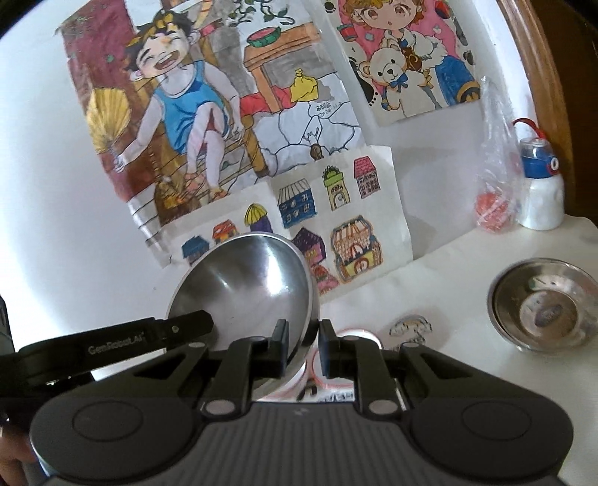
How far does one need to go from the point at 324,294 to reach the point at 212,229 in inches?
8.76

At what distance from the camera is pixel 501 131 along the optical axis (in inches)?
12.53

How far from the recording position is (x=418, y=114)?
38.8cm

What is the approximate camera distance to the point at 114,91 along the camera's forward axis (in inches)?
11.38

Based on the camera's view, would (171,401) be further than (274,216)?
No

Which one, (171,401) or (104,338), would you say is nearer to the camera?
(171,401)

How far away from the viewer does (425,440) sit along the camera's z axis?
0.04 m

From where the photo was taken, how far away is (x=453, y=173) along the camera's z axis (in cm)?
43.9

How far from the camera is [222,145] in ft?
1.19

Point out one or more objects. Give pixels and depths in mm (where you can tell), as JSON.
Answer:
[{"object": "bowl", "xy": [247, 284], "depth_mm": 199}, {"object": "plastic bag", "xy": [495, 180], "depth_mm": 364}, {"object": "white table", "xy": [441, 292], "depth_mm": 389}, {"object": "white bottle", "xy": [540, 194]}]

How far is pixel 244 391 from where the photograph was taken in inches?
2.47

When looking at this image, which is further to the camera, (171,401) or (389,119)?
(389,119)

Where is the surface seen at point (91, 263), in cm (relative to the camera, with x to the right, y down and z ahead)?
(-37.6, 0.6, 39.2)

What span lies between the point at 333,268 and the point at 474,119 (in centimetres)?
40.0

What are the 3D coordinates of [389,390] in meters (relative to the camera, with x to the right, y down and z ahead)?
(0.022, 0.033, 0.062)

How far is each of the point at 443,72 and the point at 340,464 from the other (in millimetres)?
546

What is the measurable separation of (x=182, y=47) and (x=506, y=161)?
0.53 metres

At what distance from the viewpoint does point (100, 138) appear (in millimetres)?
313
